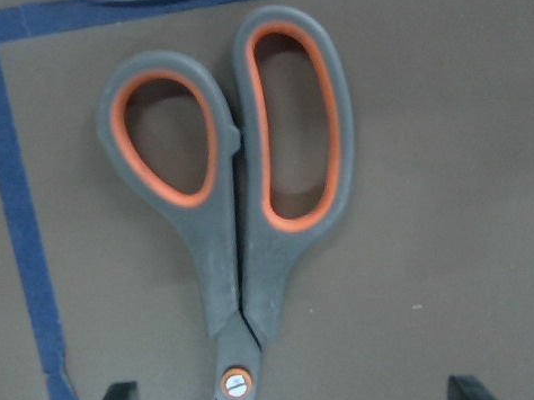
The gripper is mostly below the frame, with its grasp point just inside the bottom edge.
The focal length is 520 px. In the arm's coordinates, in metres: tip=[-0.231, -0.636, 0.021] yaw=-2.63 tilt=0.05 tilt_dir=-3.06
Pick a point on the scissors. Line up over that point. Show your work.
Scissors: pixel (242, 310)
Going straight down, the gripper lands at: (282, 361)
Gap right in the image ≈ -0.014 m
Gap up in the image ≈ 0.022 m
Image right, in the arm's axes = (cos(yaw), sin(yaw)) = (cos(-2.63), sin(-2.63)) = (-0.872, -0.490)
Image up, in the arm's axes = (-sin(yaw), cos(yaw)) = (0.490, -0.872)
Move = gap right × image right + gap up × image up = -0.014 × (-0.872, -0.490) + 0.022 × (0.490, -0.872) = (0.023, -0.012) m
New position = tip + move = (-0.231, -0.636) + (0.023, -0.012) = (-0.208, -0.648) m
Length of the move = √(0.023² + (-0.012)²) = 0.026 m
Lined up before the move (within 0.02 m)? 0.026 ≥ 0.02, so no
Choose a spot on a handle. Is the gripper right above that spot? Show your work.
Handle: pixel (275, 240)
Going straight down, the gripper lands at: (282, 361)
Gap right in the image ≈ -0.003 m
Gap up in the image ≈ 0.046 m
Image right, in the arm's axes = (cos(yaw), sin(yaw)) = (cos(-2.63), sin(-2.63)) = (-0.872, -0.490)
Image up, in the arm's axes = (-sin(yaw), cos(yaw)) = (0.490, -0.872)
Move = gap right × image right + gap up × image up = -0.003 × (-0.872, -0.490) + 0.046 × (0.490, -0.872) = (0.025, -0.039) m
New position = tip + move = (-0.231, -0.636) + (0.025, -0.039) = (-0.206, -0.675) m
Length of the move = √(0.025² + (-0.039)²) = 0.046 m
Lined up (within 0.02 m)? 0.046 ≥ 0.02, so no
